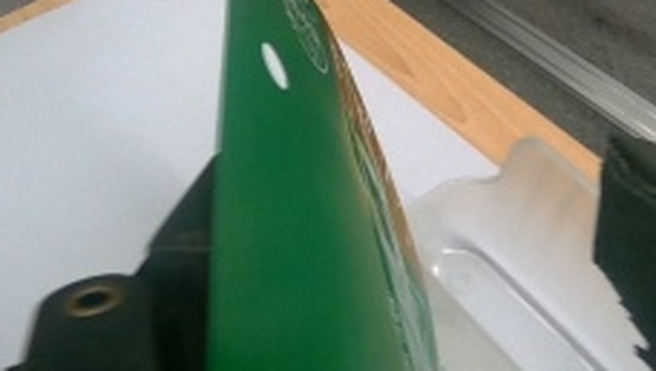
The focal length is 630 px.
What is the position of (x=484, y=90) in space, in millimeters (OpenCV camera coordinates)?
(104, -63, 404)

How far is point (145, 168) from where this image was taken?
0.363 meters

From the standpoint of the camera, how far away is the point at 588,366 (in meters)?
0.278

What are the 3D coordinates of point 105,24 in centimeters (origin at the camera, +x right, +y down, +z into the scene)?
(-14.8, -10.8, 42.8)

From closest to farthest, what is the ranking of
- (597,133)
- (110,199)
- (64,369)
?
(64,369), (110,199), (597,133)

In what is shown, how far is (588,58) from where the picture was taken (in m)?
1.267

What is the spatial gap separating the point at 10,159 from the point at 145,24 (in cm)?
12.2

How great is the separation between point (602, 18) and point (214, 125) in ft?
4.002

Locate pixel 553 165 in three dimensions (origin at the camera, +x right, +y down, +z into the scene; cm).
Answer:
(9.1, -0.8, 24.5)

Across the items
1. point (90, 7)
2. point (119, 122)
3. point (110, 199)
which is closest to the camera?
point (110, 199)

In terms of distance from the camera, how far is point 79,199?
1.162 feet

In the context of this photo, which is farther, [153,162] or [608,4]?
[608,4]

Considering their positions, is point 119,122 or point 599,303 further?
point 119,122

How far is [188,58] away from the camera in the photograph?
40.8 centimetres

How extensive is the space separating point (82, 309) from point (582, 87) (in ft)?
4.262

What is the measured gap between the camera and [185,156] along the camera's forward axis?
0.367 m

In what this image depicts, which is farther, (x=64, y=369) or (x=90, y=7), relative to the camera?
(x=90, y=7)

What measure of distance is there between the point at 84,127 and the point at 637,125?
1.088m

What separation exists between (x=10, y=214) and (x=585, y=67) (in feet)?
3.863

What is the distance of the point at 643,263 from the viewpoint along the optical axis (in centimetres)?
8.6

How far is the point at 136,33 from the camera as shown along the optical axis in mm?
423

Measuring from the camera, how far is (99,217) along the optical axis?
0.348 meters

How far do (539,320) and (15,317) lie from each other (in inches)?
9.85
